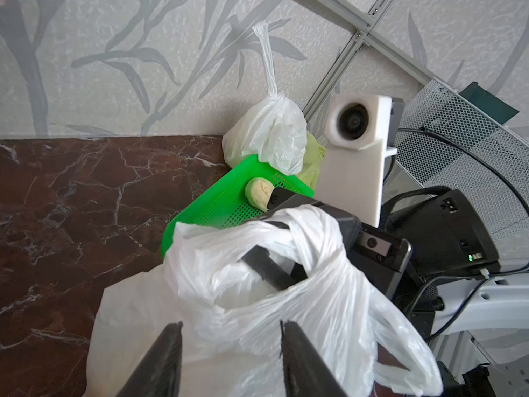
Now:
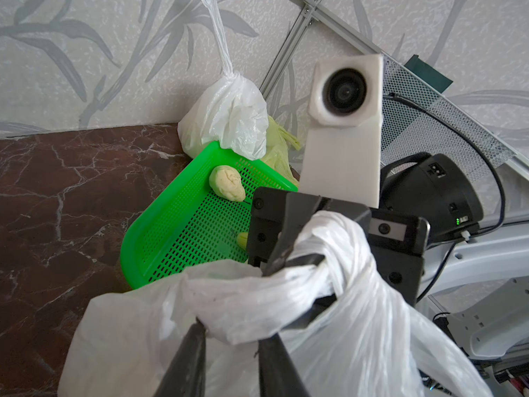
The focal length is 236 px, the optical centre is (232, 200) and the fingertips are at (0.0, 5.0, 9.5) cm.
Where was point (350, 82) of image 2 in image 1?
[358, 114]
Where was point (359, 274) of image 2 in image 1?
[332, 256]
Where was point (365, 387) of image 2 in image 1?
[330, 337]
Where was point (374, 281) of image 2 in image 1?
[344, 263]
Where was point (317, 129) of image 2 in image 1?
[332, 149]
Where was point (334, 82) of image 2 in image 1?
[346, 112]
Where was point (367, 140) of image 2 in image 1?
[370, 163]
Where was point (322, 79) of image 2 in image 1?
[336, 109]
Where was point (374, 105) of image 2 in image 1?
[372, 134]
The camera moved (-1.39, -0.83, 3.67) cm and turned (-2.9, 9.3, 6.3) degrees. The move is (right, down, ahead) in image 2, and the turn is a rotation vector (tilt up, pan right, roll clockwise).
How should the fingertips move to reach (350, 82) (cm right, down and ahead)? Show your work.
In image 1: (358, 114)
Lens distortion: small
With the camera's turn undone = (358, 114) rotated by (2.9, -9.3, -6.3) degrees = (304, 96)
Parallax in x = 304 - 350 = -46 px
Pixels from centre = 304 - 232 = 72 px
Depth = (focal length · move right - pixels from centre · move ahead) / parallax = (236 · (-1.39) - 72 · 3.67) / (-46) = (-328.04 - 264.24) / (-46) = -592.28 / (-46) = 12.9 cm
Right of the camera ≈ 6.5 cm
Down from the camera ≈ -6.1 cm
From the fingertips = (right, down, depth) - fingertips = (6.5, -6.1, 12.9) - (0.0, 5.0, 9.5) = (6.5, -11.1, 3.4) cm
Between the fingers? no
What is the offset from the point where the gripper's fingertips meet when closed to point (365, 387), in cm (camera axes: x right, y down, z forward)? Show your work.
In image 1: (330, 337)
Lens distortion: small
With the camera's turn undone = (330, 337) rotated by (2.9, -9.3, -6.3) degrees = (298, 306)
Parallax in y = 306 - 387 = -81 px
Pixels from centre = 306 - 200 = 106 px
Depth = (focal length · move down - pixels from centre · move ahead) / parallax = (236 · (-0.83) - 106 · 3.67) / (-81) = (-195.88 - 389.02) / (-81) = -584.9 / (-81) = 7.2 cm
Right of the camera ≈ 4.1 cm
Down from the camera ≈ 5.4 cm
From the fingertips = (right, down, depth) - fingertips = (4.1, 5.4, 7.2) - (0.0, 5.0, 9.5) = (4.1, 0.4, -2.3) cm
Between the fingers? maybe
